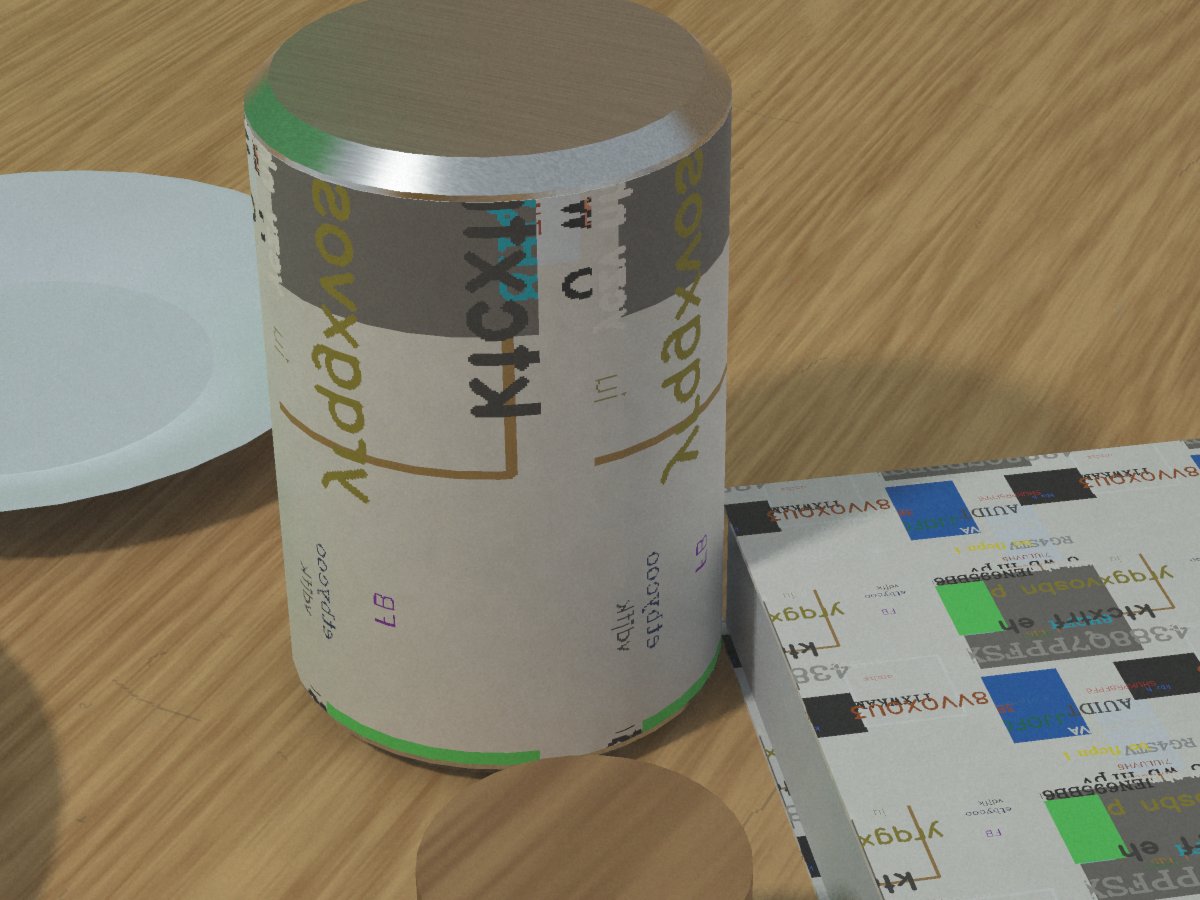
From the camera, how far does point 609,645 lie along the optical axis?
0.403 meters

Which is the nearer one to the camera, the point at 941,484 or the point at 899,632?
the point at 899,632

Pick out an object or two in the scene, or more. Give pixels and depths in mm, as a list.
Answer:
- can (496, 368): 371 mm

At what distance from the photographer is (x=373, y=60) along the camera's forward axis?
388 millimetres

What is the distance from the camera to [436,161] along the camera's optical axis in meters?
0.359

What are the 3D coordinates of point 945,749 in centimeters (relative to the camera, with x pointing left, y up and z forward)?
(-5.1, -4.4, 37.5)

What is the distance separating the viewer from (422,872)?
331 mm

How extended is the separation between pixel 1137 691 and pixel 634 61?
12.2 centimetres

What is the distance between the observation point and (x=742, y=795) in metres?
0.411

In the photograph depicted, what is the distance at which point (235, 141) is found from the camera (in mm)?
624

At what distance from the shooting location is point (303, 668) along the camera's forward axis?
16.77 inches

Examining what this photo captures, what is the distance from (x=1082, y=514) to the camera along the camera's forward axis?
428 mm

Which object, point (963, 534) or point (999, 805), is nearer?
point (999, 805)

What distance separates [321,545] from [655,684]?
59mm

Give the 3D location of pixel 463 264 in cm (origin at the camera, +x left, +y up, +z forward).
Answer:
(1.9, 2.6, 36.3)

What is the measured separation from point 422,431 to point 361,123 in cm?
4.6

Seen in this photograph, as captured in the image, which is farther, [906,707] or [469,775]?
[469,775]

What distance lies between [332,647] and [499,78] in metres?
0.097
